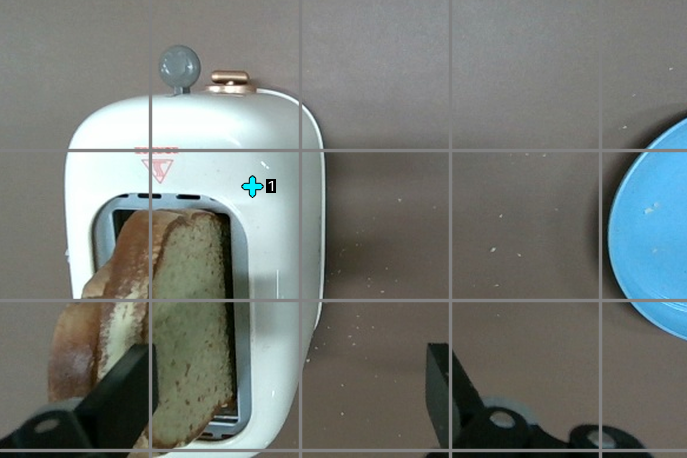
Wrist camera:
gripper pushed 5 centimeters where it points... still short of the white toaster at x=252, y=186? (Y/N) Y.
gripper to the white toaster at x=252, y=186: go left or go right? Left.
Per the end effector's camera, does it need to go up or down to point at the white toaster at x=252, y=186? Up.
